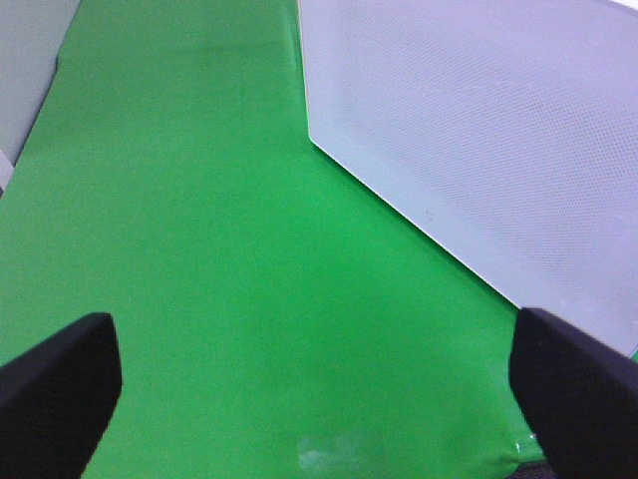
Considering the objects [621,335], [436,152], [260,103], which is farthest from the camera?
[260,103]

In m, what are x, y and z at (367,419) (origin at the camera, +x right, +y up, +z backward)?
(0.036, -0.146, -0.358)

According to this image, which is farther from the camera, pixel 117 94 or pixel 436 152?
pixel 117 94

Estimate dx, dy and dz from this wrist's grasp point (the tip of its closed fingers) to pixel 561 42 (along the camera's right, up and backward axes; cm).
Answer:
(13.1, 12.5, -14.5)

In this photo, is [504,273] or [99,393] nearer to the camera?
[99,393]

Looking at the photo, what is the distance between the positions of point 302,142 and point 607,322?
1.189ft

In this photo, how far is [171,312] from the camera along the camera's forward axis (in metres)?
0.43

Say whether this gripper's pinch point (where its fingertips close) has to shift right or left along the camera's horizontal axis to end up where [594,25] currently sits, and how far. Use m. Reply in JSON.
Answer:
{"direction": "right", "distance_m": 0.138}

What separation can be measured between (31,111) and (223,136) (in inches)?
10.90

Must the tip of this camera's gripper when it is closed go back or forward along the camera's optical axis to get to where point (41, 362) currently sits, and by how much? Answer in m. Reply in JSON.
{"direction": "back", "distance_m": 0.029}

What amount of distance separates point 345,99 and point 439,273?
18.5 centimetres

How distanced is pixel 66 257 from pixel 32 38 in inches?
15.05

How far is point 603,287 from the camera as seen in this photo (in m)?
0.32

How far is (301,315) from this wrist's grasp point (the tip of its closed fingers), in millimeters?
304

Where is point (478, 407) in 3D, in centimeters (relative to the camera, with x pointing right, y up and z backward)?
(11.7, -13.7, -35.9)

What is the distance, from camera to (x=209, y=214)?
1.675 ft

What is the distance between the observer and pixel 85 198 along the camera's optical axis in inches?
21.23

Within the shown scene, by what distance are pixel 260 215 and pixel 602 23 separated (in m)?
0.34

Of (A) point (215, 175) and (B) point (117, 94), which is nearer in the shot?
(A) point (215, 175)

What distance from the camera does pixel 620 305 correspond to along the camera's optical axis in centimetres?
31.6

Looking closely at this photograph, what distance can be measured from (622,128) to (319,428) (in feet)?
0.89

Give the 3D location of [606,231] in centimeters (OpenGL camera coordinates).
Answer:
(17.4, -0.8, -29.8)

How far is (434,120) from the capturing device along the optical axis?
1.244 feet

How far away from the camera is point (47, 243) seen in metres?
0.50

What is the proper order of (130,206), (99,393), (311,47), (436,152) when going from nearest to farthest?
(99,393) < (436,152) < (311,47) < (130,206)

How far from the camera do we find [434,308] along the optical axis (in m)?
0.42

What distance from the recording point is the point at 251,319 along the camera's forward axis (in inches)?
16.58
